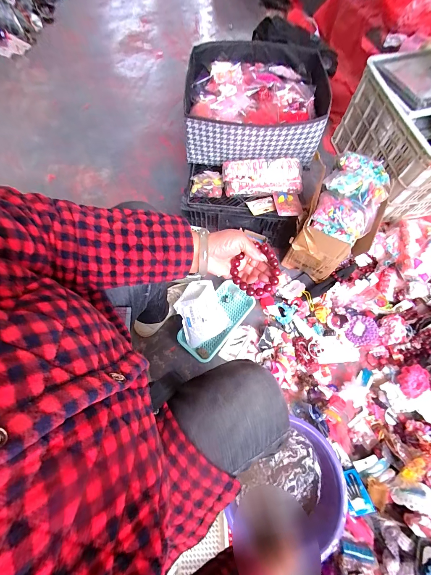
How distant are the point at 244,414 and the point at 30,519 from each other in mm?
220

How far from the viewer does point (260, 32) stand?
1.06 metres

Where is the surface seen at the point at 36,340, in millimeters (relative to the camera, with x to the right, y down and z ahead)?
(-127, 38, 172)

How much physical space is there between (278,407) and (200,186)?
63.9 centimetres

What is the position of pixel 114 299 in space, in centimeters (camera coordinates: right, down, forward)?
(-17.0, 2.1, 40.6)

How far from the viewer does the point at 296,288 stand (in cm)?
83.2

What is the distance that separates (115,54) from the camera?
5.022 ft

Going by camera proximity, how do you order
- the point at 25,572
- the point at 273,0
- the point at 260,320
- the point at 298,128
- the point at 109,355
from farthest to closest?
1. the point at 273,0
2. the point at 260,320
3. the point at 298,128
4. the point at 109,355
5. the point at 25,572

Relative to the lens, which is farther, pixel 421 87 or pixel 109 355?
pixel 421 87

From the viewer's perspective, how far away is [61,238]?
29.7 cm

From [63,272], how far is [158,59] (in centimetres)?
147.9

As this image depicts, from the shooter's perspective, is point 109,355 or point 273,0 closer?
point 109,355

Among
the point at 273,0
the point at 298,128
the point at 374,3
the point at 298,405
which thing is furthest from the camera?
the point at 273,0

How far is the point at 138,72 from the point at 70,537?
1.82m

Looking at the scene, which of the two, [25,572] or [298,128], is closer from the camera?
[25,572]

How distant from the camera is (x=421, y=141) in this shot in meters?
0.72

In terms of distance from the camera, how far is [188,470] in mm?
284

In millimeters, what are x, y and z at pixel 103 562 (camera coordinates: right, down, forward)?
(-68, 167, 147)

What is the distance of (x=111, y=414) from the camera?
0.652 feet

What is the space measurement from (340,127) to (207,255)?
3.482 ft

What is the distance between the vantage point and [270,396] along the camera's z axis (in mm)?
315

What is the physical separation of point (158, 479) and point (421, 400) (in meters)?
0.83

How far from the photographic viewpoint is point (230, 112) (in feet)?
2.14
